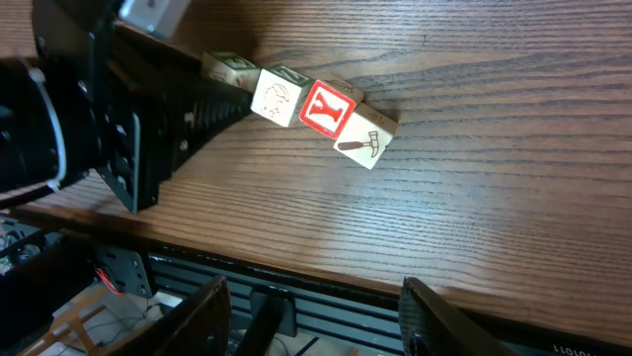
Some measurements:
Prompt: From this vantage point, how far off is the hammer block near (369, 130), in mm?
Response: 204 mm

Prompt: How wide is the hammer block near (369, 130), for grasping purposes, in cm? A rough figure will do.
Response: 3 cm

